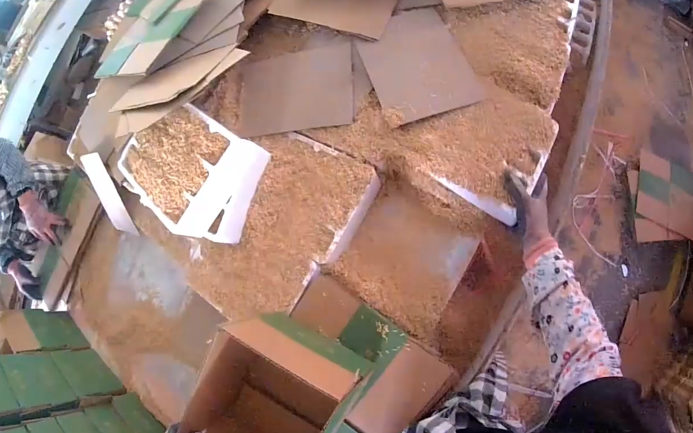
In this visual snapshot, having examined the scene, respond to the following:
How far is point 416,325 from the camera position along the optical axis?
0.584 meters

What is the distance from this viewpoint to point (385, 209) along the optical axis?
2.138 ft

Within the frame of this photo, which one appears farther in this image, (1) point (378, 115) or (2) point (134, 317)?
(2) point (134, 317)

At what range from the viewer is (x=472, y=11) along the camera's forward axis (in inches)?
22.78

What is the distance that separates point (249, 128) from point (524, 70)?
527 millimetres

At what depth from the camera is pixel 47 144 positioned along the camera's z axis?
6.056ft

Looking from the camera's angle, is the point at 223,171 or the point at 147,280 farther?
the point at 147,280

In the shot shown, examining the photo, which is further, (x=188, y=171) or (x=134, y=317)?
(x=134, y=317)

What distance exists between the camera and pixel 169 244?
2.298 ft

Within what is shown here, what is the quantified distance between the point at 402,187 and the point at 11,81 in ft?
8.091

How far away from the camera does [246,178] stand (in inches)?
23.03

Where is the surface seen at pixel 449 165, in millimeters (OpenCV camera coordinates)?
(163, -81, 536)

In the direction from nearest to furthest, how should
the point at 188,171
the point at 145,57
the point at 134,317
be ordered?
the point at 188,171
the point at 145,57
the point at 134,317

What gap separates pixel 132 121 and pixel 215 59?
0.622 ft

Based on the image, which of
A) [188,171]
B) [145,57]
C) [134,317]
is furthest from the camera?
[134,317]

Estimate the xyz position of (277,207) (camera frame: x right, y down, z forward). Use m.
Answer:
(-0.122, -0.016, 0.616)

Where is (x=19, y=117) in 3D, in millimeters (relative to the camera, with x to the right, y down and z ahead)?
(-2040, -692, 1457)

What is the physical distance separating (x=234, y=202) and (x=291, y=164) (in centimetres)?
12.2

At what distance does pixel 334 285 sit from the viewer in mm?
571

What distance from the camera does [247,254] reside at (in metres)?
0.624

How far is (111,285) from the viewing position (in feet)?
2.633

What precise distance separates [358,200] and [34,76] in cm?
227.9

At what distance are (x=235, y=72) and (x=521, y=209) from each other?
62.0 centimetres
